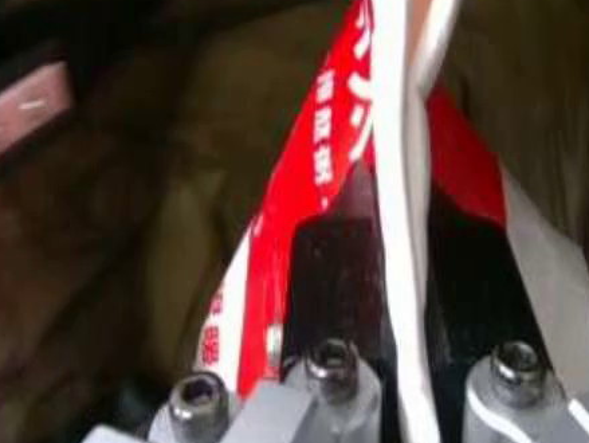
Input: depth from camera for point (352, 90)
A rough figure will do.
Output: 13 centimetres
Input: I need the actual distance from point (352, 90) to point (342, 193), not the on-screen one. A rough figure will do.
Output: 2 centimetres
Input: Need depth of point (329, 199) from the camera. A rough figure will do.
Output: 13 centimetres
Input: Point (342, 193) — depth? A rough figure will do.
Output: 12 centimetres
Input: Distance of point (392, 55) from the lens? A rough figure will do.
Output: 11 centimetres
